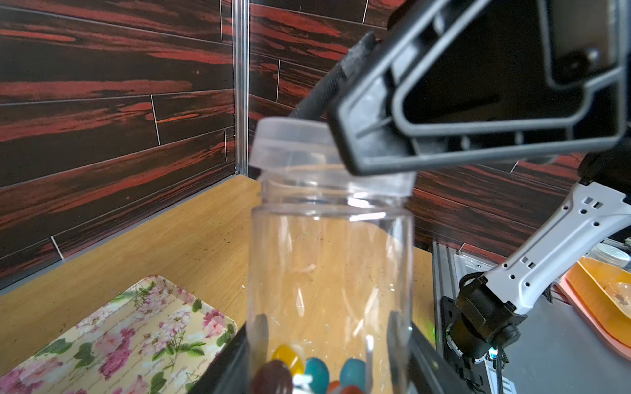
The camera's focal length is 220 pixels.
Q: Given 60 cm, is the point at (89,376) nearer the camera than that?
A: yep
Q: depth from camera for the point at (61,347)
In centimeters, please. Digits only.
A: 30.9
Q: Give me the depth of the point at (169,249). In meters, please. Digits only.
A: 0.483
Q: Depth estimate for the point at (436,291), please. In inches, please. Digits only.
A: 21.3
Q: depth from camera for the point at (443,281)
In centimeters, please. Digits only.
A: 57.2
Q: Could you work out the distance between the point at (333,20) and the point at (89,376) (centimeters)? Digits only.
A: 77.6
